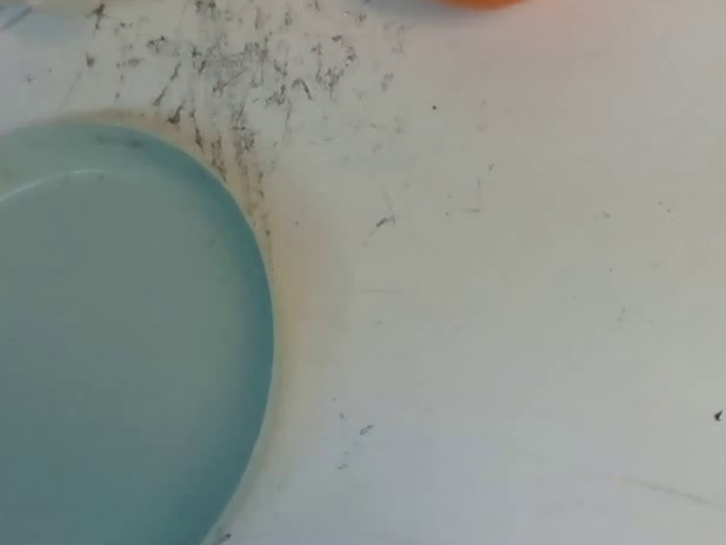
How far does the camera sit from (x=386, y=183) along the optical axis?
1.181 feet

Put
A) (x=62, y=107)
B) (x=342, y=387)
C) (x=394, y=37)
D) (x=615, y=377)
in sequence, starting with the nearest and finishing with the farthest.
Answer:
(x=615, y=377) < (x=342, y=387) < (x=394, y=37) < (x=62, y=107)

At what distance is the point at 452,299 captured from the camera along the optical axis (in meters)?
0.337

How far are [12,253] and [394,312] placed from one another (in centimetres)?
15.3

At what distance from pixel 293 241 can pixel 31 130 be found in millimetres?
112

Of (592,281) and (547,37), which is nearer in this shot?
(592,281)

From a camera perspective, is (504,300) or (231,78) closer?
(504,300)

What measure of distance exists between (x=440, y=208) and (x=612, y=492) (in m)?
0.108

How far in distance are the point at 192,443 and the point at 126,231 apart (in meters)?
0.084

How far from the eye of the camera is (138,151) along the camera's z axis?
38.8 cm

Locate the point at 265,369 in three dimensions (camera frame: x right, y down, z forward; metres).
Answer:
(-0.032, 0.031, 0.348)

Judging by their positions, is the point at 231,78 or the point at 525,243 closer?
the point at 525,243

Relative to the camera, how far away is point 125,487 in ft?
1.166

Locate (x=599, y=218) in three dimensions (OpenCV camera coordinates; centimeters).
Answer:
(7.3, -1.7, 32.8)

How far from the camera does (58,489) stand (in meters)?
0.365

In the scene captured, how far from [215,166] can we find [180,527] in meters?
0.128

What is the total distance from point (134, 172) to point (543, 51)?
0.496 ft

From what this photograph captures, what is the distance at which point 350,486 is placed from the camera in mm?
329

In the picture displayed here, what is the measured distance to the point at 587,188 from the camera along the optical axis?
0.332 m

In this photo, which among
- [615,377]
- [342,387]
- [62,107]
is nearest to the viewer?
[615,377]

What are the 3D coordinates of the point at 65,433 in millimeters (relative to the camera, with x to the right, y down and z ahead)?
(-102, 55, 371)

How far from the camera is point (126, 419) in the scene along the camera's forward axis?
364 mm

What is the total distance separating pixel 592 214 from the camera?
0.329 m
